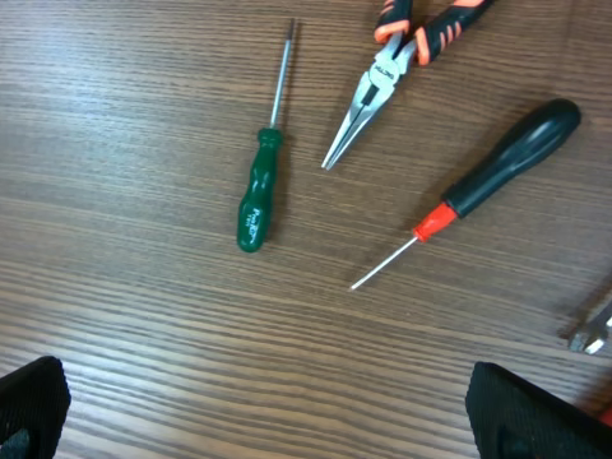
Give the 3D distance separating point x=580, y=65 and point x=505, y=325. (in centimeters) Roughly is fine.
approx. 15 centimeters

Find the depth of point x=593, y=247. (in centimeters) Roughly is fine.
approx. 24 centimeters

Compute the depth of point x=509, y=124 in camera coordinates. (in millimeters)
approx. 237 millimeters

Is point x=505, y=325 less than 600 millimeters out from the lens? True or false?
true

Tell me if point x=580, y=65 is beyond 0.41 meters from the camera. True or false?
false

